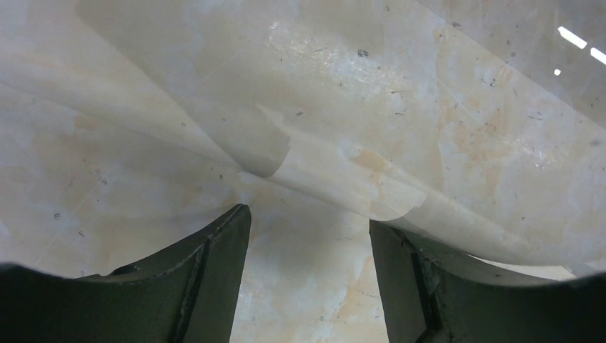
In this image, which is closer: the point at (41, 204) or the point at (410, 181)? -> point at (41, 204)
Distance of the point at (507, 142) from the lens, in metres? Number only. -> 0.187
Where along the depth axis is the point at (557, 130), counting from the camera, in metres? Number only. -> 0.196
